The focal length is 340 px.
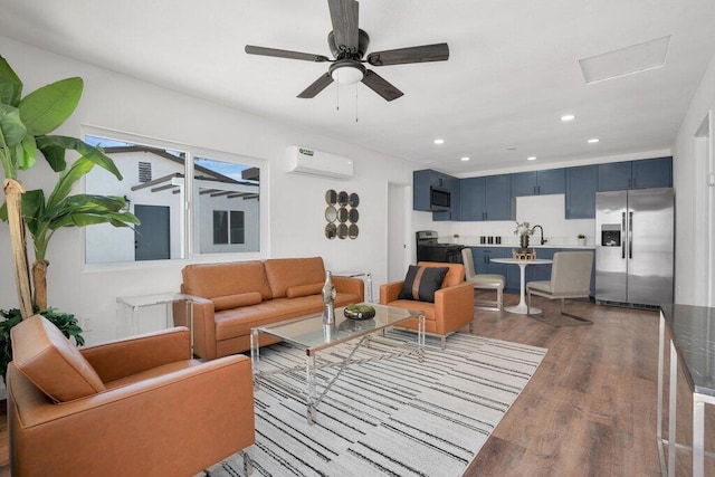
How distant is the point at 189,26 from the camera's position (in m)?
2.30

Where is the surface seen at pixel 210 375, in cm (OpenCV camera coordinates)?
(-62, 58, 144)

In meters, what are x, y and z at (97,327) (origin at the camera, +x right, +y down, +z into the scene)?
(-2.22, 0.76, 2.92)

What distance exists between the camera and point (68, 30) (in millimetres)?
2369

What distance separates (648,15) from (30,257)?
460cm

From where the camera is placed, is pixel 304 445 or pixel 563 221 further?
pixel 563 221

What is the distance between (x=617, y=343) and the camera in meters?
3.62

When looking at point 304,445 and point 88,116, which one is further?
point 88,116

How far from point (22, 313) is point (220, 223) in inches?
79.4

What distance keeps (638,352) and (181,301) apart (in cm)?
439

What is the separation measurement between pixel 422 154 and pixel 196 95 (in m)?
3.81

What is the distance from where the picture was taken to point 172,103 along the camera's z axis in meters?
3.37

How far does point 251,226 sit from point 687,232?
5.08 metres

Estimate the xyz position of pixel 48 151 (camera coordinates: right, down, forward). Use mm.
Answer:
(-2128, -600, 2357)

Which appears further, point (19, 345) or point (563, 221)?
point (563, 221)

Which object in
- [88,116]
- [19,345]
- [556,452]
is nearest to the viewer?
[19,345]

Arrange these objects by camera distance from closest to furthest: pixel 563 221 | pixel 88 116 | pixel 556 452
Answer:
pixel 556 452 → pixel 88 116 → pixel 563 221

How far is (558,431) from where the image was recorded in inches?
79.0

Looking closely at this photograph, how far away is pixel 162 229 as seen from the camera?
348 centimetres

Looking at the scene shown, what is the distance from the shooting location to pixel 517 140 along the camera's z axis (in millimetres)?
5027

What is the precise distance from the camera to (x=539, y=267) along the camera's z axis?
650cm

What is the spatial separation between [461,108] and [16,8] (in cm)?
368

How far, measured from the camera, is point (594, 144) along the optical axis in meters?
5.26
